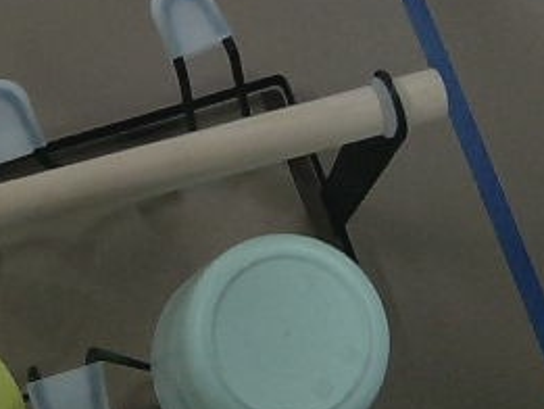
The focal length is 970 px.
> What's the camera depth reading for pixel [480, 28] in centimetres? Round it.
approx. 47 cm
> How far are pixel [480, 28] and pixel [194, 215] from each other in centimetres? Round it.
approx. 16 cm
> How far away from the viewer does pixel [92, 243] sit in centimetres? Round it.
approx. 44 cm
> how far between pixel [336, 403] and pixel [482, 184]
Use centimetres. Round it.
approx. 21 cm
> Would you say pixel [194, 215] lies more than 100 cm from where the camera is?
no
